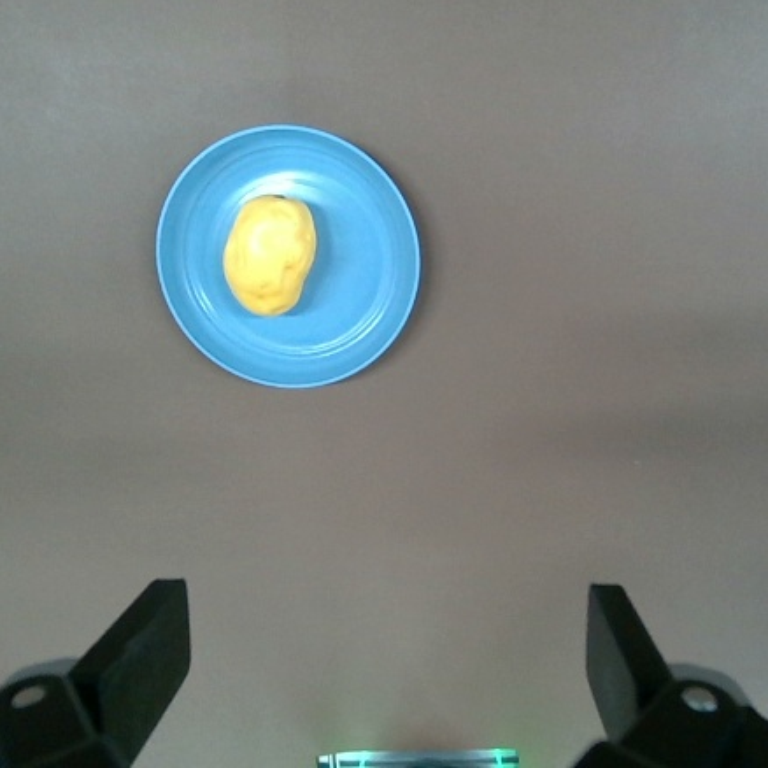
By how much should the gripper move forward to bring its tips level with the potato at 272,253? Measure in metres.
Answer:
0.34 metres.
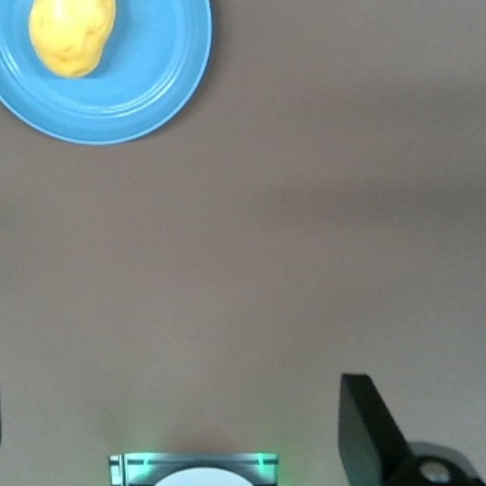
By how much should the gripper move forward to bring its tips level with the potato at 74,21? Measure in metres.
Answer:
0.30 metres.
